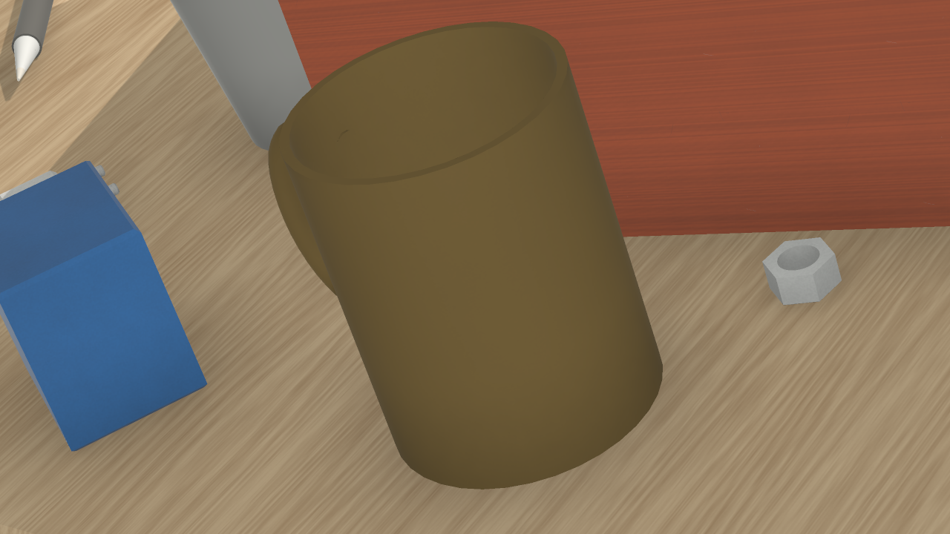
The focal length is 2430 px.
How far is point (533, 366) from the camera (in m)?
0.669
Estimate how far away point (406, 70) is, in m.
0.707
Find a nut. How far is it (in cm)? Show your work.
Location: (801, 271)
Endpoints: (767, 279), (836, 262)
Size in the image = √((836 - 767)² + (279 - 262)²) = 71 px
Real size ≈ 2.1 cm
Depth = focal length · real size / size in the image = 2430 · 2.1 / 71 = 71.9 cm
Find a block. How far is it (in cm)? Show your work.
Location: (89, 308)
Endpoints: (29, 188), (140, 418)
Size in the image = √((140 - 29)² + (418 - 188)²) = 255 px
Real size ≈ 8.5 cm
Depth = focal length · real size / size in the image = 2430 · 8.5 / 255 = 81.0 cm
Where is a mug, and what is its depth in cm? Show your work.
Location: (472, 252)
Endpoints: (394, 41), (532, 482)
Size in the image = √((532 - 394)² + (482 - 41)²) = 462 px
Real size ≈ 13.3 cm
Depth = focal length · real size / size in the image = 2430 · 13.3 / 462 = 70.0 cm
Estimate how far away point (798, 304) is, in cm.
72.3
